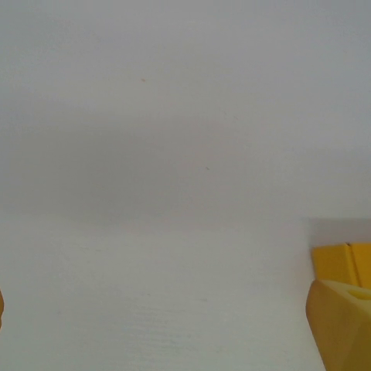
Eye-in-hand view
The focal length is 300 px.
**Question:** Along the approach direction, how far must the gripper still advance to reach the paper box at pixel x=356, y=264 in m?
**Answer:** 0.102 metres

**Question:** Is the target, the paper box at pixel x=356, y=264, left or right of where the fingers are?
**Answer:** Right

